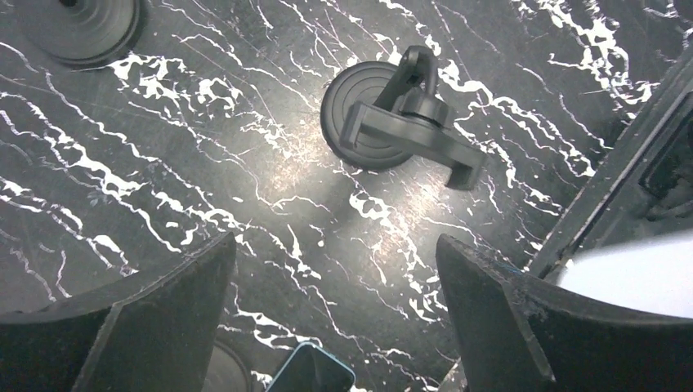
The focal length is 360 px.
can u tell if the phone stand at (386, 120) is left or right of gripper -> To reach the phone stand at (386, 120), the hand has to go right.
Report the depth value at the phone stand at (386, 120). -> The phone stand at (386, 120) lies at roughly 17.9 centimetres from the camera.
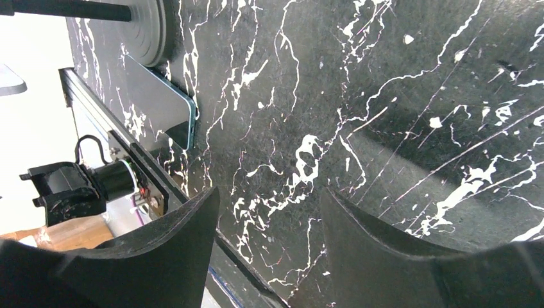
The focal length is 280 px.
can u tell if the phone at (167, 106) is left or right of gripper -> To reach the phone at (167, 106), the hand has to go left.
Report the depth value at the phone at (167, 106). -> The phone at (167, 106) lies at roughly 34.0 centimetres from the camera.
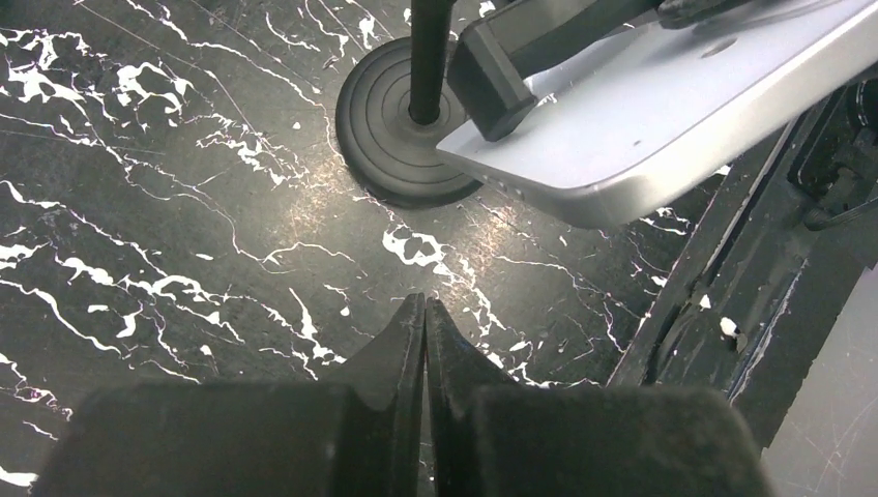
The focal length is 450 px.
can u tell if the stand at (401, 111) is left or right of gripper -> To reach the stand at (401, 111), the hand has to go left.
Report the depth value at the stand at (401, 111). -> The stand at (401, 111) lies at roughly 28.5 centimetres from the camera.
